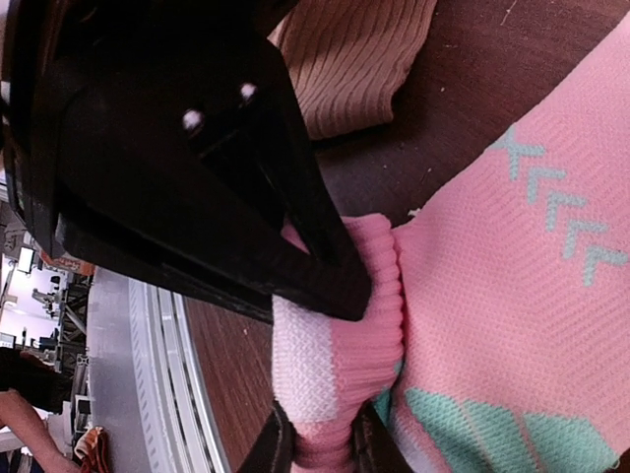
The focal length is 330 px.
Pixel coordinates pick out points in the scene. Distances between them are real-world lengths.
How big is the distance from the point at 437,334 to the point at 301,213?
0.146 ft

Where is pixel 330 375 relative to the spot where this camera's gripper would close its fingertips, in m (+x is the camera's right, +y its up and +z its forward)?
(0.001, 0.023, -0.022)

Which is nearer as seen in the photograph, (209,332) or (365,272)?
(365,272)

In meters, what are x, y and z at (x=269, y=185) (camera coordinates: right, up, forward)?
(-0.014, 0.013, 0.089)

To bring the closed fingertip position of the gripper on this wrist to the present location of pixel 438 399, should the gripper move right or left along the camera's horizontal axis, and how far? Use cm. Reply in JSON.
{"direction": "right", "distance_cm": 2.7}

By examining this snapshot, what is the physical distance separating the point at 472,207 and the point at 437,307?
25 mm

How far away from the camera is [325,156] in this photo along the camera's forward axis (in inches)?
5.48

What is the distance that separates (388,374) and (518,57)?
98 millimetres

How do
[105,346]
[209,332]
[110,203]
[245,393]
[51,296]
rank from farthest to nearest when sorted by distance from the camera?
[51,296], [105,346], [209,332], [245,393], [110,203]

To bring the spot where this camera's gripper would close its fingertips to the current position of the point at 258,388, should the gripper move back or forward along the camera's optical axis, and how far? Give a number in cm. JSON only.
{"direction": "forward", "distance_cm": 3.8}

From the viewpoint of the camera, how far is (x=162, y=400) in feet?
0.664

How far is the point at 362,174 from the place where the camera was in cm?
12.1

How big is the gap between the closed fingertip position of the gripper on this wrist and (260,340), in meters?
0.052

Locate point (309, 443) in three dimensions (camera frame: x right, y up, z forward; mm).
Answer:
(-2, -49, 67)

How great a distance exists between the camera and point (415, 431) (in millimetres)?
73

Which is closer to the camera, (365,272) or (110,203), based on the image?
(110,203)

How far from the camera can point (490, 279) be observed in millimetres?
66

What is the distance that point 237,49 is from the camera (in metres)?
0.070

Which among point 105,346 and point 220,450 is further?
point 105,346

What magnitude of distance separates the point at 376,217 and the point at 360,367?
0.138 ft

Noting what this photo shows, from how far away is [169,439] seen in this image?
0.185 metres

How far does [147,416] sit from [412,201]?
261mm

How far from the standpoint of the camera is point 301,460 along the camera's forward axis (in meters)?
0.070

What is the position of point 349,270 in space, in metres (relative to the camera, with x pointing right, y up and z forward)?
(0.007, -0.009, 0.082)

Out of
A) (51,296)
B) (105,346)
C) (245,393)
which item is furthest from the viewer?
(51,296)

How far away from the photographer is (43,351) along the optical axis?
86.90 inches

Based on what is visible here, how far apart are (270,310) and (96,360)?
0.542 m
